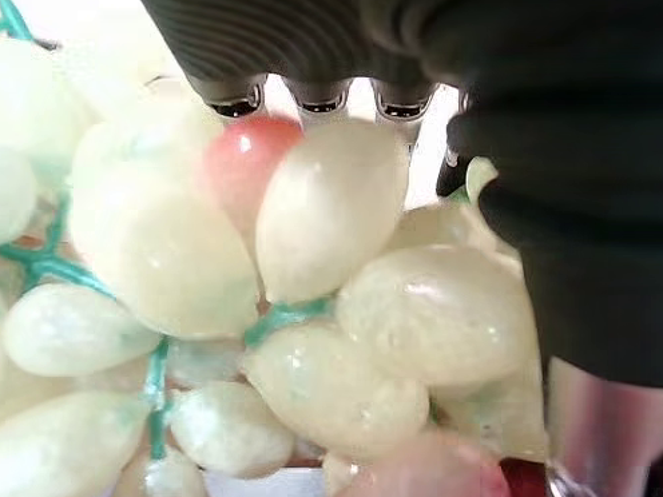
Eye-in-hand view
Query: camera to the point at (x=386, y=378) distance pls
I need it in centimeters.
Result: 9.2
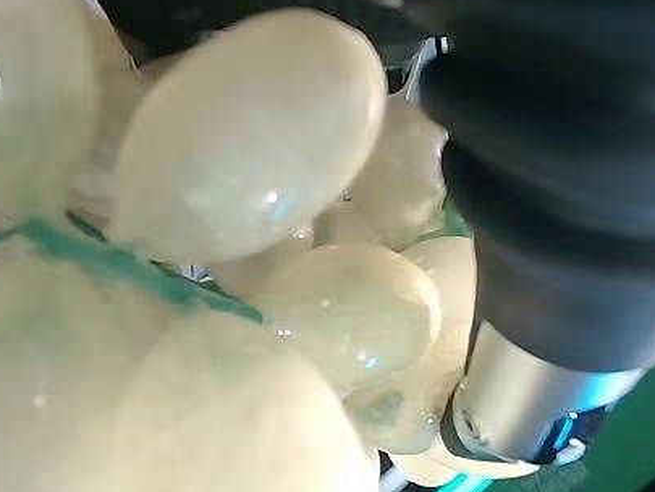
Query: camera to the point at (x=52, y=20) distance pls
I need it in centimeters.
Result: 6.3
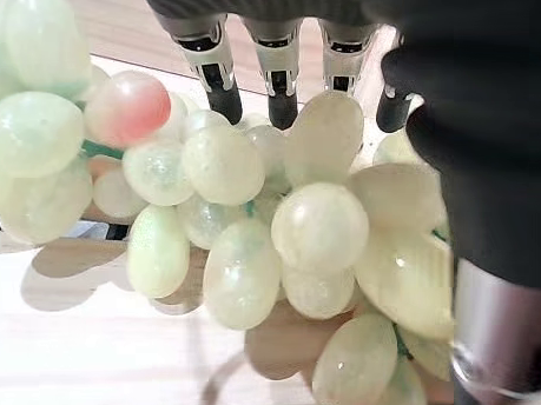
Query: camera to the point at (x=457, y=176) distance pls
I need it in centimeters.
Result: 5.8
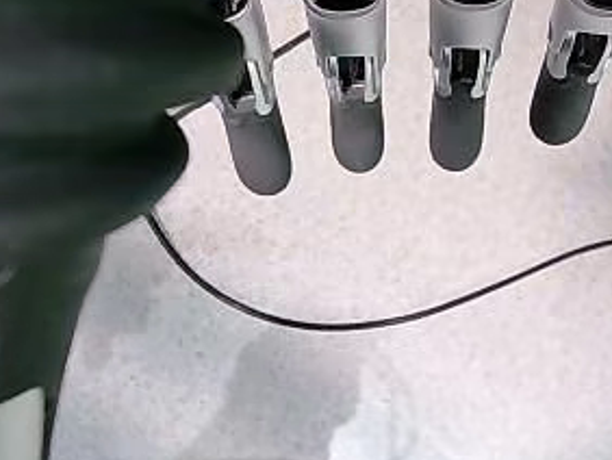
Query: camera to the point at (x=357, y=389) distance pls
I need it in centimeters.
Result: 47.8
